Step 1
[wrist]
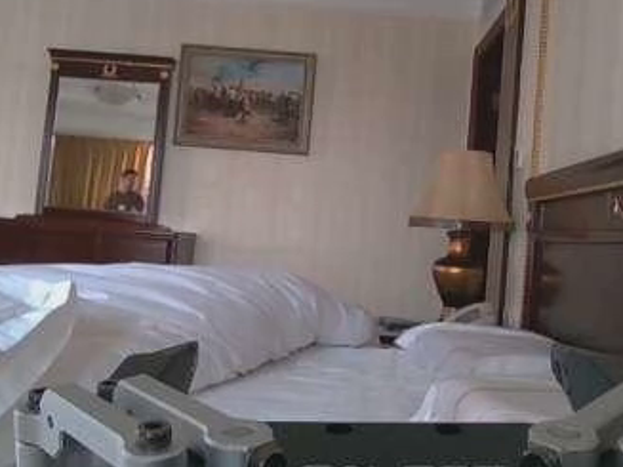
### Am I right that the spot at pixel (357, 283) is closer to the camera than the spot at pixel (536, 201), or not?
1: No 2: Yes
1: No

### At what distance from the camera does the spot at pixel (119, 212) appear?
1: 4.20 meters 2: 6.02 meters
1: 4.20 meters

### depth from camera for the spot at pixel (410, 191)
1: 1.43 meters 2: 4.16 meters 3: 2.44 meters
2: 4.16 meters

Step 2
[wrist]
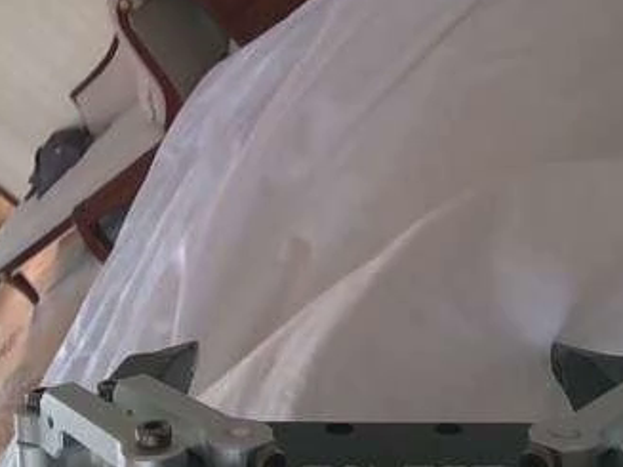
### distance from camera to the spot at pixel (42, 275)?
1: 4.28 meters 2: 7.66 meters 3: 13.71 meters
1: 4.28 meters

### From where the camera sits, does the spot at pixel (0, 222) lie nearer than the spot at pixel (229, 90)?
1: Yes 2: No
2: No

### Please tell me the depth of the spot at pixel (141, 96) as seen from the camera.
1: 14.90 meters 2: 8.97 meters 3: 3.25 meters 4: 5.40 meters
3: 3.25 meters

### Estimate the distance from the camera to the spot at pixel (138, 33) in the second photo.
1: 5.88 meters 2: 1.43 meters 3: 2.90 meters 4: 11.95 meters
3: 2.90 meters

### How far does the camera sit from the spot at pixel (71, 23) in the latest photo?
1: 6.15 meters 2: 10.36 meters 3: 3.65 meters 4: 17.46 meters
3: 3.65 meters

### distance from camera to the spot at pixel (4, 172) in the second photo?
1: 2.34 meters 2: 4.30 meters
2: 4.30 meters

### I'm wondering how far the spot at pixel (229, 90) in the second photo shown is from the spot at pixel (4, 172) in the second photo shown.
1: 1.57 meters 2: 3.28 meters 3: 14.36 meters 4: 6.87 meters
2: 3.28 meters

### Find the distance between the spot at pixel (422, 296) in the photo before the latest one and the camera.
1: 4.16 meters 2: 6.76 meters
1: 4.16 meters

